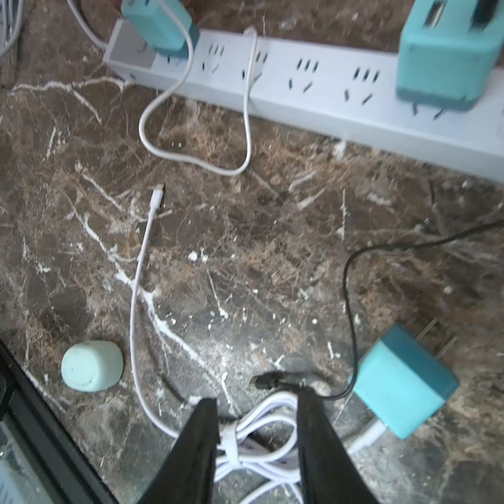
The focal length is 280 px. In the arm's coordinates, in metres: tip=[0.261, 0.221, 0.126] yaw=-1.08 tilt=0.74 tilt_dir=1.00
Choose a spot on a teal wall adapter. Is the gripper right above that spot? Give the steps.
Teal wall adapter: pixel (141, 18)
Where the gripper would land: (324, 355)
Gap right in the image: about -0.116 m
Gap up in the image: about 0.231 m
Image right, in the arm's axes = (cos(yaw), sin(yaw)) = (cos(-1.08), sin(-1.08)) = (0.471, -0.882)
Image up, in the arm's axes = (-sin(yaw), cos(yaw)) = (0.882, 0.471)
Move = gap right * image right + gap up * image up = -0.116 * (0.471, -0.882) + 0.231 * (0.882, 0.471) = (0.149, 0.211) m
Target = tip + move = (0.261, 0.221) + (0.149, 0.211) = (0.410, 0.432) m
Length of the move = sqrt(0.149^2 + 0.211^2) = 0.258 m
Lined up (within 0.02 m)? 0.258 >= 0.02, so no
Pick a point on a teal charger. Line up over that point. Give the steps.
Teal charger: pixel (455, 32)
Where the gripper would land: (324, 355)
Gap right in the image: about 0.074 m
Gap up in the image: about 0.141 m
Image right, in the arm's axes = (cos(yaw), sin(yaw)) = (cos(-1.08), sin(-1.08)) = (0.471, -0.882)
Image up, in the arm's axes = (-sin(yaw), cos(yaw)) = (0.882, 0.471)
Move = gap right * image right + gap up * image up = 0.074 * (0.471, -0.882) + 0.141 * (0.882, 0.471) = (0.159, 0.001) m
Target = tip + move = (0.261, 0.221) + (0.159, 0.001) = (0.420, 0.222) m
Length of the move = sqrt(0.159^2 + 0.001^2) = 0.159 m
Lined up already (within 0.02 m)? 0.159 >= 0.02, so no
